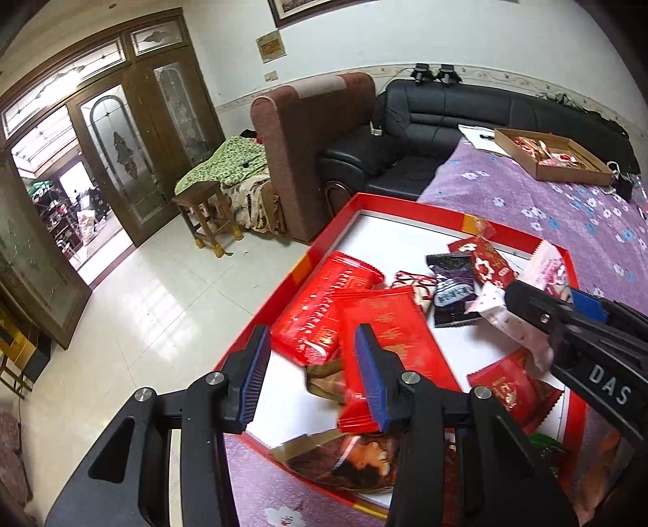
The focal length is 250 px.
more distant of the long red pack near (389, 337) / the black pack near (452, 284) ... the black pack
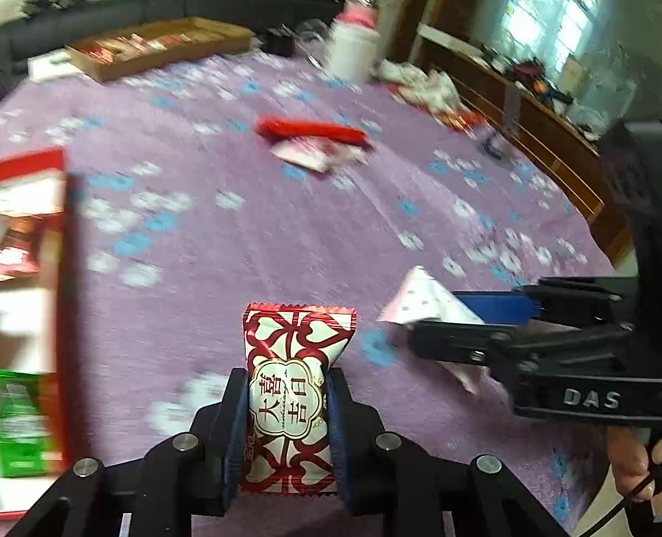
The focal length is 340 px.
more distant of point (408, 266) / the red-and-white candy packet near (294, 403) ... point (408, 266)
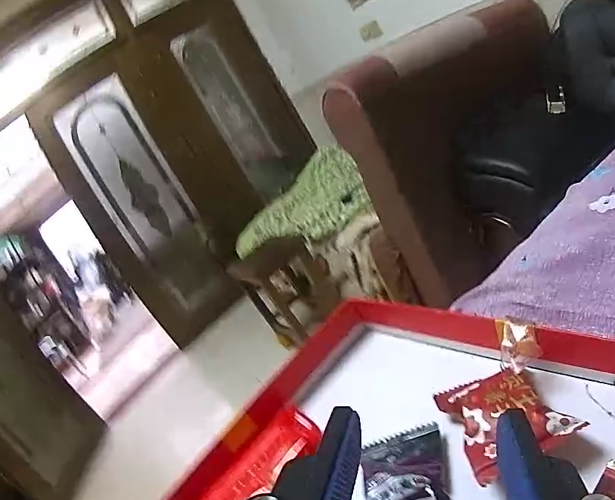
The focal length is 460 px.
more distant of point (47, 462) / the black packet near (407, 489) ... point (47, 462)
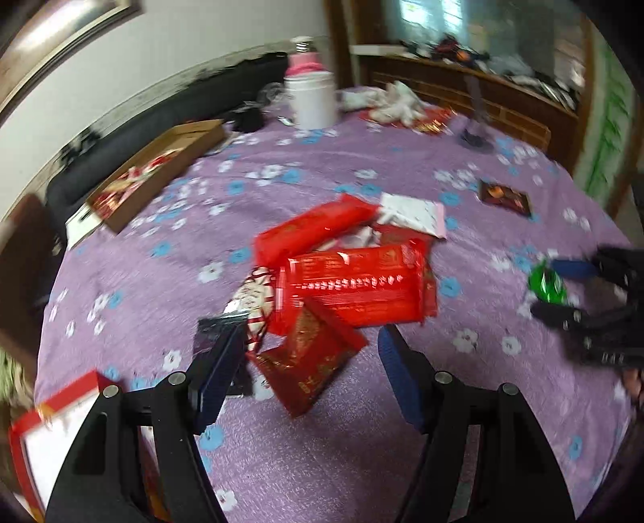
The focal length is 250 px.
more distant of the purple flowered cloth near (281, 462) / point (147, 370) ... point (147, 370)
